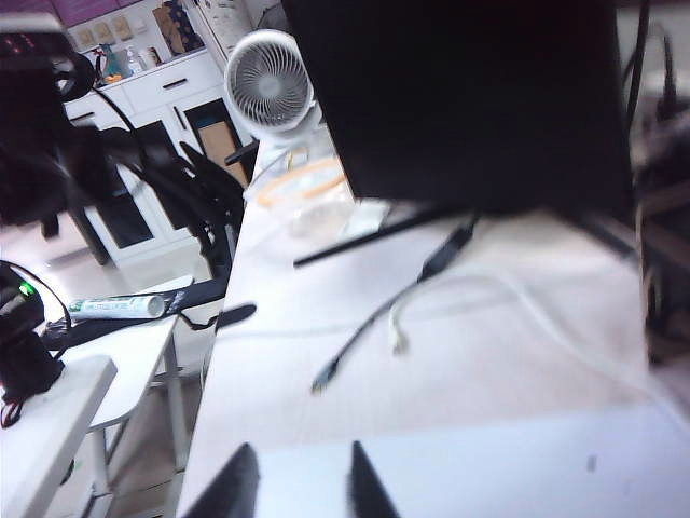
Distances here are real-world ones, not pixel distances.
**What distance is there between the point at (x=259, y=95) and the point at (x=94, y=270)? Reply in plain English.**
The 3D distance between the point at (x=259, y=95) and the point at (x=94, y=270) comes to 3093 millimetres.

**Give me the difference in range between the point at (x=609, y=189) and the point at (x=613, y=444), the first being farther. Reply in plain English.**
Seen from the camera, the point at (x=609, y=189) lies further off than the point at (x=613, y=444) by about 121 millimetres.

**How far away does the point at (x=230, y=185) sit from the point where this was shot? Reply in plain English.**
The estimated depth of the point at (x=230, y=185) from the camera is 1770 millimetres.

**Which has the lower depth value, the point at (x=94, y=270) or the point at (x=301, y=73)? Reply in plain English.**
Of the point at (x=94, y=270) and the point at (x=301, y=73), nearest the camera position is the point at (x=301, y=73).

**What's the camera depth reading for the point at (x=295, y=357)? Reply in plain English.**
Looking through the camera, the point at (x=295, y=357) is about 485 millimetres away.

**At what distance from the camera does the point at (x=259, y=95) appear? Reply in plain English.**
From where the picture was taken, the point at (x=259, y=95) is about 1084 millimetres away.

